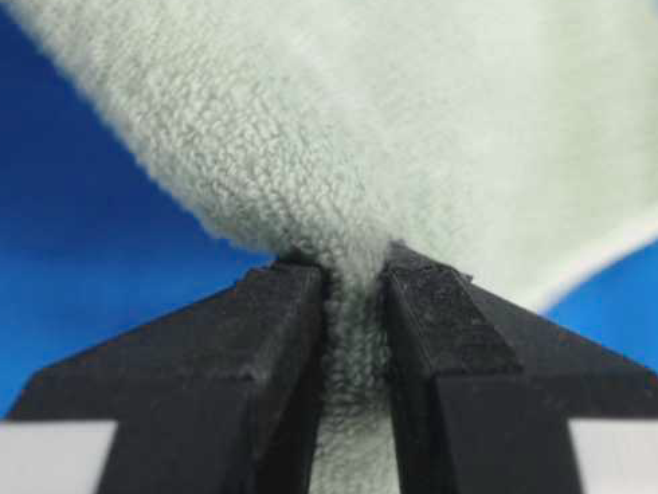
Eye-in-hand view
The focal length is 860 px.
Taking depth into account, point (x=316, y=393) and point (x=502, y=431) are 58 mm apart.
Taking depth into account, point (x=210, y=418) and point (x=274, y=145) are 66 mm apart.
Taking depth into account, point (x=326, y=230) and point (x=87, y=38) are 51 mm apart.
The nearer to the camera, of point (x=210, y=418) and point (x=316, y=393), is point (x=210, y=418).
